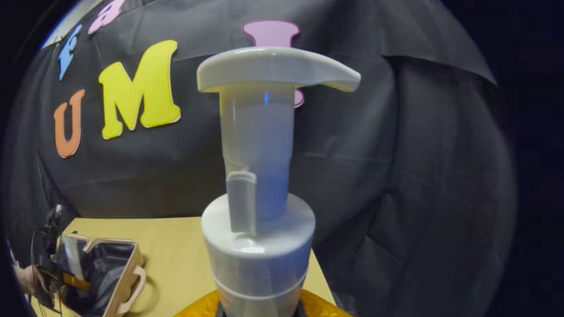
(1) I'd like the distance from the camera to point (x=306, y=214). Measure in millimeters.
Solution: 82 millimeters
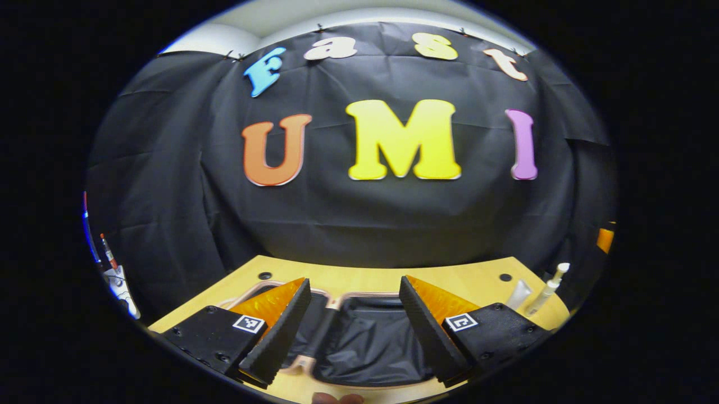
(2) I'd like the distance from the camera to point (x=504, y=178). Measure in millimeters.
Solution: 465 millimeters
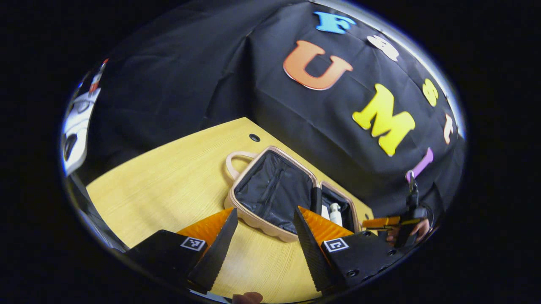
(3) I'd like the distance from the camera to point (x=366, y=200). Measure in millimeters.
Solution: 690 millimeters
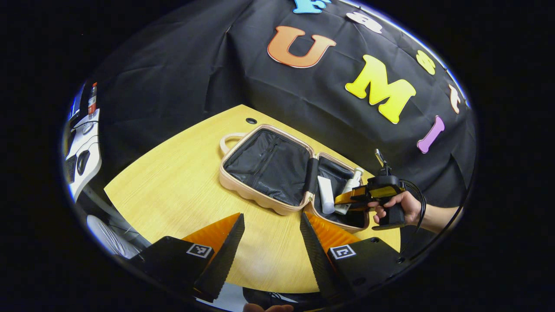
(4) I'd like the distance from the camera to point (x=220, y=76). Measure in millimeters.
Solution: 603 millimeters
